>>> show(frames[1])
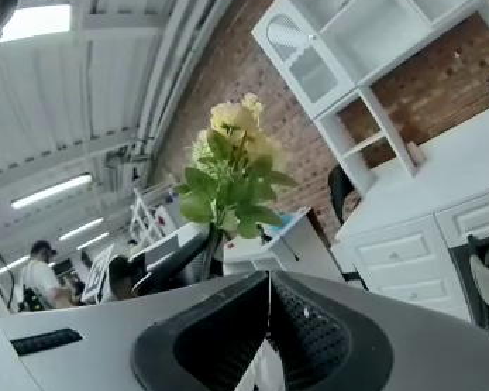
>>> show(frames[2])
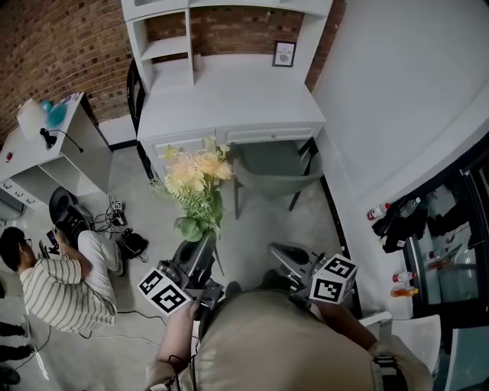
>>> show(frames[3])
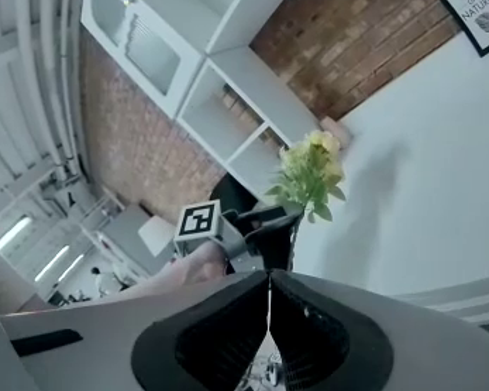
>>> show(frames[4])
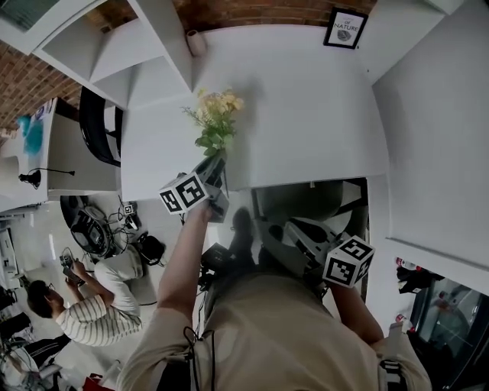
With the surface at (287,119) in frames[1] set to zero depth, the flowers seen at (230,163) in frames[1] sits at -122.7 cm.
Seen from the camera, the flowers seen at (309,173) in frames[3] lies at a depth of 33.2 cm.
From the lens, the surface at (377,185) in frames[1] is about 99.4 cm away.
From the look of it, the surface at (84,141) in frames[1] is 256.9 cm from the camera.
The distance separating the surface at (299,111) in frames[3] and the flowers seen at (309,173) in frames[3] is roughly 39.2 cm.
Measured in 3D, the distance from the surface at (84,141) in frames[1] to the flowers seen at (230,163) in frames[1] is 328.7 cm.
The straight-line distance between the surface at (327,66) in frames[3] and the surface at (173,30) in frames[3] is 49.8 cm.
